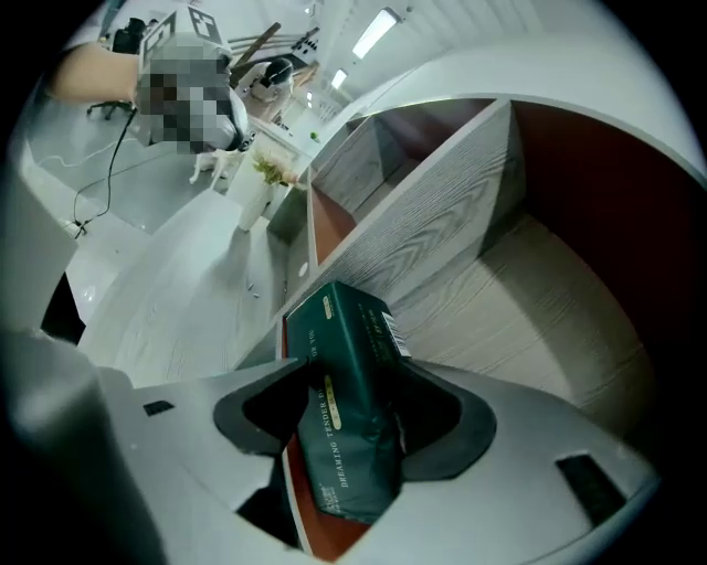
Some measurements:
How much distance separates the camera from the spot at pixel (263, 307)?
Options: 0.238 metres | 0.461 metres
0.461 metres
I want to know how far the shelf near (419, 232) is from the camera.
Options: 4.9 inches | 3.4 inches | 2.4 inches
4.9 inches
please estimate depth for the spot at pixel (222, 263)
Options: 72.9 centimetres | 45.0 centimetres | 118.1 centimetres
45.0 centimetres
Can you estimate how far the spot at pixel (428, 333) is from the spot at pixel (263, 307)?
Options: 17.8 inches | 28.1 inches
17.8 inches
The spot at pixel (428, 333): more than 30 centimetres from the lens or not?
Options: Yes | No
No
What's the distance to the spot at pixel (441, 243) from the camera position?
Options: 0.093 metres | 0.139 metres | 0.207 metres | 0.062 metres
0.139 metres
